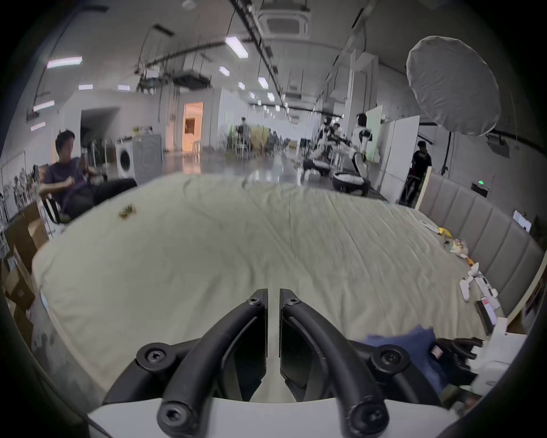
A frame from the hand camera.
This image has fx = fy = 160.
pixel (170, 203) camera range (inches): 22.8
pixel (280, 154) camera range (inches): 256.6
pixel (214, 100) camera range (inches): 211.1
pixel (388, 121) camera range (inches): 107.5
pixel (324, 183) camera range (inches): 129.1
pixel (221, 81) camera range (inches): 206.7
